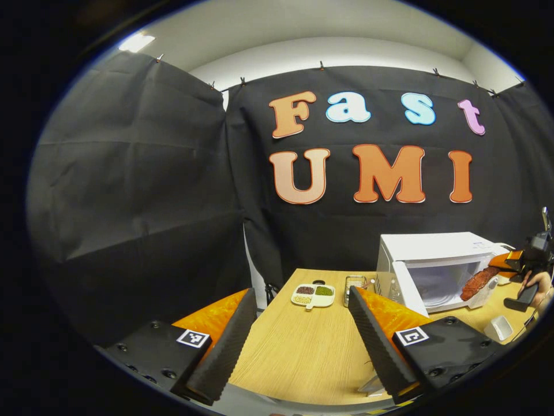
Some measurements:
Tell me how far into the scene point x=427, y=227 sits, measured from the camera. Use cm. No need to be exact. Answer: Around 69 cm
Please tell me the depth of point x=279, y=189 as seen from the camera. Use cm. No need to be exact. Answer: Around 101 cm
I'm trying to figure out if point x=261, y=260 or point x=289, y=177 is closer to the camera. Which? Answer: Point x=289, y=177
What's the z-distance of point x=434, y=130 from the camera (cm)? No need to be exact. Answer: Around 61 cm
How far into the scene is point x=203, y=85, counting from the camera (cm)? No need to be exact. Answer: Around 89 cm
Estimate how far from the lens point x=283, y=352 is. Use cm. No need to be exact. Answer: Around 35 cm
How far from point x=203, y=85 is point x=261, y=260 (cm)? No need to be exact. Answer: Around 139 cm
